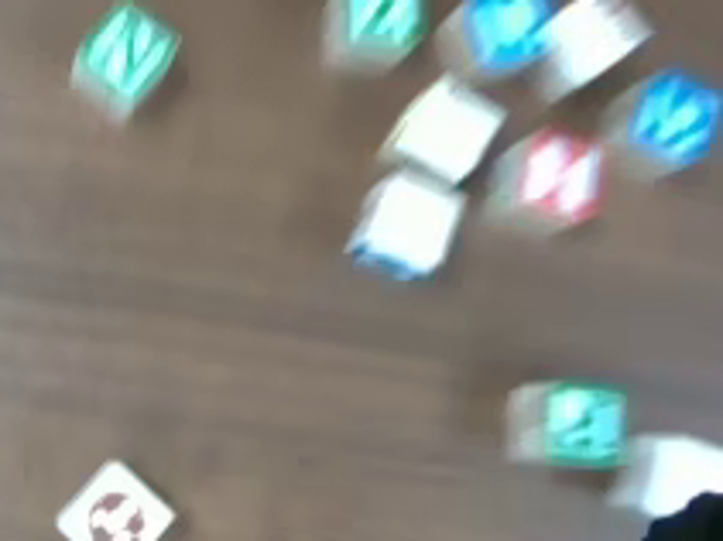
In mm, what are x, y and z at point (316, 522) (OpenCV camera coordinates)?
(-20, 98, 452)

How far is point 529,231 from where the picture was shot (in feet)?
1.632

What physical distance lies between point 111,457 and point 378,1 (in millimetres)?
213

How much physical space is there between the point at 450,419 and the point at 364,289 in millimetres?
62

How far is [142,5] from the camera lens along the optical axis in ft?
1.519

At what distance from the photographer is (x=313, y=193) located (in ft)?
1.550

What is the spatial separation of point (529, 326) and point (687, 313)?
0.071 m

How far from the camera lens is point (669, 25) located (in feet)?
1.751

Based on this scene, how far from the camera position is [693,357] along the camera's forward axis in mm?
510

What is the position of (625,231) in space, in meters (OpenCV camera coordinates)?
(0.110, -0.018, 0.511)

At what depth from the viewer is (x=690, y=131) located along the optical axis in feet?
1.615

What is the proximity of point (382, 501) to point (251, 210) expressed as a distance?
0.416 feet

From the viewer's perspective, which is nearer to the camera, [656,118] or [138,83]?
[138,83]

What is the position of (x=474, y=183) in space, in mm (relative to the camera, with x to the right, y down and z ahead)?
(46, -38, 494)

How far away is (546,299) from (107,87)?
8.05 inches

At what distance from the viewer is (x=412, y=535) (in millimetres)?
463

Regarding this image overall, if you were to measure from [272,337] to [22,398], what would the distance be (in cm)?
10.3

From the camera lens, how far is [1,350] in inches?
16.74

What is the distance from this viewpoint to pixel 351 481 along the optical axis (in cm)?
45.9
